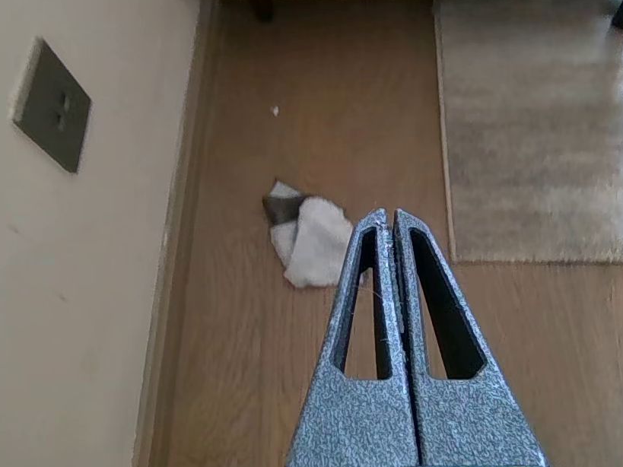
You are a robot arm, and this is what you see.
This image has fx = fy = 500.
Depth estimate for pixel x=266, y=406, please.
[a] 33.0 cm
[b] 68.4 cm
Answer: [b] 68.4 cm
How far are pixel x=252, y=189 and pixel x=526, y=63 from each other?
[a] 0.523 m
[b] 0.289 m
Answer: [a] 0.523 m
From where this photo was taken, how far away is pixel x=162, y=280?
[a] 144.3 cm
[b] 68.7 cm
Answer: [b] 68.7 cm
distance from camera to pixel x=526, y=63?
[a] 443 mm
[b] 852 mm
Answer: [b] 852 mm
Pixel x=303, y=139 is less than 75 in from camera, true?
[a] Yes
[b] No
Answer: [a] Yes
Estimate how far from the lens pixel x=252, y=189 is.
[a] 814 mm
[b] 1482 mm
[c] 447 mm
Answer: [a] 814 mm
